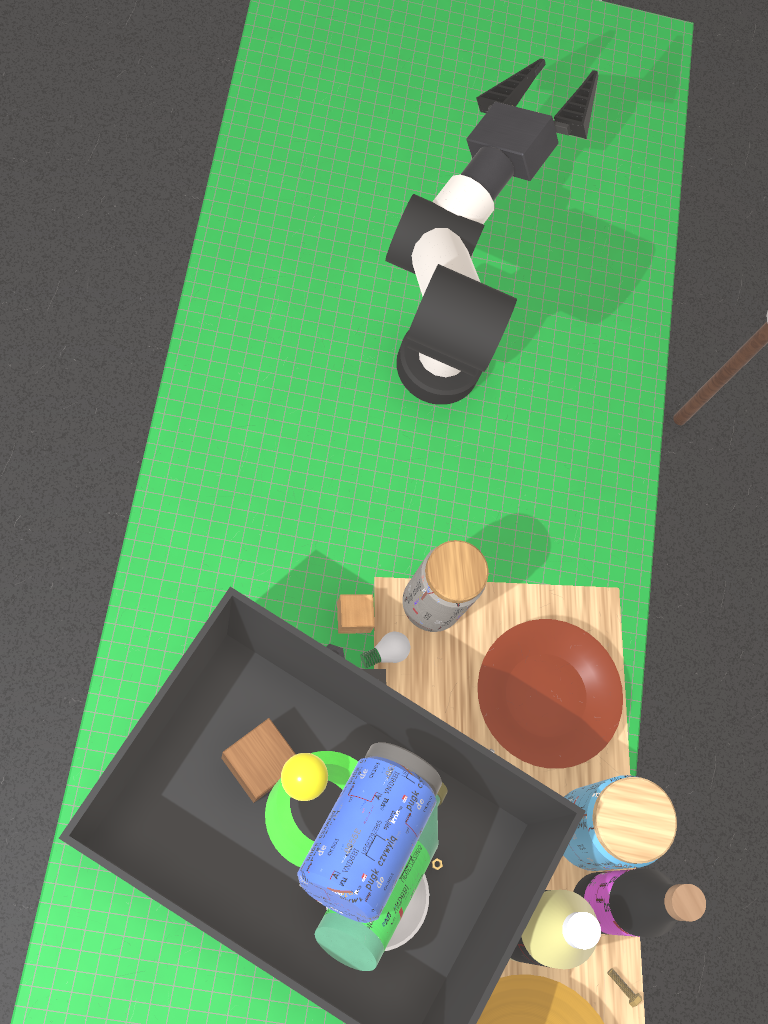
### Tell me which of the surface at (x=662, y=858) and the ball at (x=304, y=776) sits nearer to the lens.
ball at (x=304, y=776)

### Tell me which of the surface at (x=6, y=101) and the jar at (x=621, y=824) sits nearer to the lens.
jar at (x=621, y=824)

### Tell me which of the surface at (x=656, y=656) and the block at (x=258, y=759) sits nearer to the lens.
block at (x=258, y=759)

